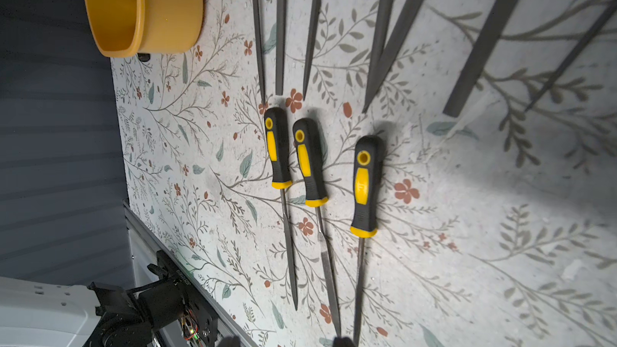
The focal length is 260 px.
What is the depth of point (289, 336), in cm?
27.0
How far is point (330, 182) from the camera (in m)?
0.195
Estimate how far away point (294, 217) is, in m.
0.229
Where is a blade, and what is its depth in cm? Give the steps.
Pixel: (288, 228)
Opposite edges: (283, 189), (295, 309)
Size in pixels = √((295 - 283)² + (309 - 189)²) = 121 px
Actual size ≈ 11.2 cm
Depth = focal length × actual size / size in pixels = 260 × 11.2 / 121 = 24.1 cm
